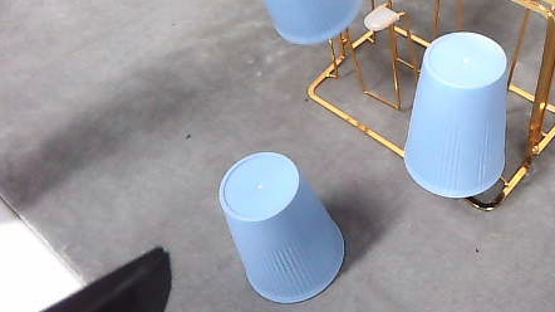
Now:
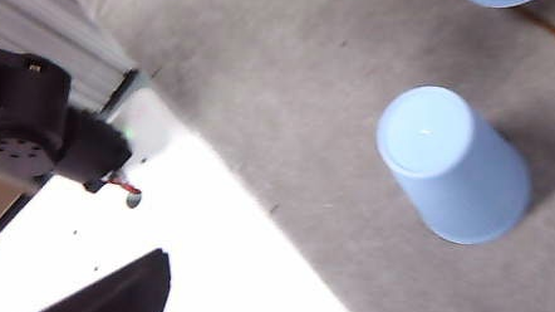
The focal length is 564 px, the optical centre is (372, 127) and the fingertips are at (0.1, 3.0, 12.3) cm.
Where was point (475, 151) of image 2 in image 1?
[301, 202]
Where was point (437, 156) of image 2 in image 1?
[269, 205]
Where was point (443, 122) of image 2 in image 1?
[275, 177]
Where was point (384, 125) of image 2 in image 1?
[224, 182]
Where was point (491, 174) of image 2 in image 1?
[314, 228]
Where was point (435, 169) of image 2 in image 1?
[267, 215]
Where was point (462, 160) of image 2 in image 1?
[291, 206]
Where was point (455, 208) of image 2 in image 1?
[282, 260]
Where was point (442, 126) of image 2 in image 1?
[274, 180]
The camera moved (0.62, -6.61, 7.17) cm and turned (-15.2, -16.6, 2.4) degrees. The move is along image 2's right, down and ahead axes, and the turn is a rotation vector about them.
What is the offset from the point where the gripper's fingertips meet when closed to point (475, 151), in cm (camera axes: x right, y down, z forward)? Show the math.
Match in image 1: (301, 202)
Lens distortion: small
Corrected for the turn = (301, 202) rotated by (15.2, 16.6, -2.4) degrees = (467, 50)
Disparity in y = 50 - 151 = -101 px
Pixels from centre = 50 - 127 = -77 px
Depth = (focal length * move down - pixels from centre * move ahead) / disparity = (564 * (-6.61) - (-77) * 7.17) / (-101) = (-3728.04 - (-552.09)) / (-101) = -3175.95 / (-101) = 31.4 cm
Right of the camera = (x - centre x) * depth / focal length = (475 - 372) * 31.4 / 564 = 5.7 cm
Down from the camera = (y - centre y) * depth / focal length = (151 - 127) * 31.4 / 564 = 1.3 cm
From the fingertips = (right, down, depth) - fingertips = (5.7, 1.3, 31.4) - (0.1, 3.0, 12.3) = (5.6, -1.7, 19.1) cm
Is that point where the fingertips would close? no
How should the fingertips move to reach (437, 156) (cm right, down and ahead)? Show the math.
Match in image 1: (269, 205)
Lens distortion: small
Corrected for the turn = (269, 205) rotated by (15.2, 16.6, -2.4) degrees = (435, 54)
Disparity in y = 54 - 156 = -102 px
Pixels from centre = 54 - 127 = -73 px
Depth = (focal length * move down - pixels from centre * move ahead) / disparity = (564 * (-6.61) - (-73) * 7.17) / (-102) = (-3728.04 - (-523.41)) / (-102) = -3204.63 / (-102) = 31.4 cm
Right of the camera = (x - centre x) * depth / focal length = (437 - 372) * 31.4 / 564 = 3.6 cm
Down from the camera = (y - centre y) * depth / focal length = (156 - 127) * 31.4 / 564 = 1.6 cm
From the fingertips = (right, down, depth) - fingertips = (3.6, 1.6, 31.4) - (0.1, 3.0, 12.3) = (3.5, -1.4, 19.1) cm
Is that point where the fingertips would close? no
